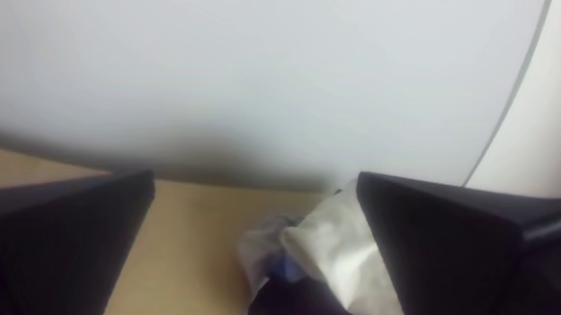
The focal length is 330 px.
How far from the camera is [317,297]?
295 millimetres

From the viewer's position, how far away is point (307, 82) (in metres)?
0.534

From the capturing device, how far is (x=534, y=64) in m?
0.541

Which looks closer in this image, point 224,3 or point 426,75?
point 224,3

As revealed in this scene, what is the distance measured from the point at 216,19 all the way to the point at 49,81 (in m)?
0.338

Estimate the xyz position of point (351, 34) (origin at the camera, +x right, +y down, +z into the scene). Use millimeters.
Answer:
(113, -188, 482)

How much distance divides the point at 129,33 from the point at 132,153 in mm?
251

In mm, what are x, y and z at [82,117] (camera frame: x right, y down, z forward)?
(-372, -63, 542)

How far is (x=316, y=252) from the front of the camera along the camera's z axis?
0.936 ft

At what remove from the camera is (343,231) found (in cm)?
30.5

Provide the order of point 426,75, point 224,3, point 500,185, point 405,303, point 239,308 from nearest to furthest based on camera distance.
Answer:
point 405,303
point 239,308
point 224,3
point 426,75
point 500,185

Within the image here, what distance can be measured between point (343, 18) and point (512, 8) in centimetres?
34.6

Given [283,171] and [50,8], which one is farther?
[283,171]

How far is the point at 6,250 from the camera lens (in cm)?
4.2

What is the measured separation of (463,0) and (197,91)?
18.90 inches

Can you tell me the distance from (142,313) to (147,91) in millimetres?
358

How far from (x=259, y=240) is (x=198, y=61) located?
29.0 cm

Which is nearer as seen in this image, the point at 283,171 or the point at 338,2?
the point at 338,2

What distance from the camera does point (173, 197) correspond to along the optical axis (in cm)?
47.3

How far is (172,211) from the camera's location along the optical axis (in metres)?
0.454

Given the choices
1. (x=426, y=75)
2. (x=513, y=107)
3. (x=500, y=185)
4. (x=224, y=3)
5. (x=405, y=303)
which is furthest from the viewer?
(x=500, y=185)

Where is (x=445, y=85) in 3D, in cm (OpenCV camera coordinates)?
(31.4, -12.3, 55.9)

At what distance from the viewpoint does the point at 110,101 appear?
52.7cm
